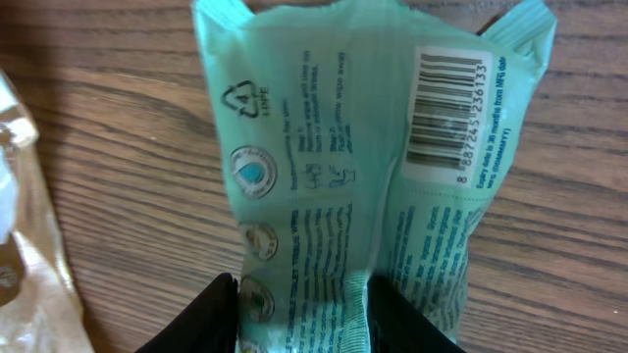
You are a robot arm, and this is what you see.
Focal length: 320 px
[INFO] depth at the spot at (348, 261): 84 millimetres
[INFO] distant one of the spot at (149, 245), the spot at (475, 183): the spot at (149, 245)
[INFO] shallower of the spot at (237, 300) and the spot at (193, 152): the spot at (237, 300)
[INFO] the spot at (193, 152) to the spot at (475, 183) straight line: 89 millimetres
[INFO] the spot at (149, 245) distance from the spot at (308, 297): 79 millimetres
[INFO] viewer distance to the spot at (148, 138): 115 millimetres
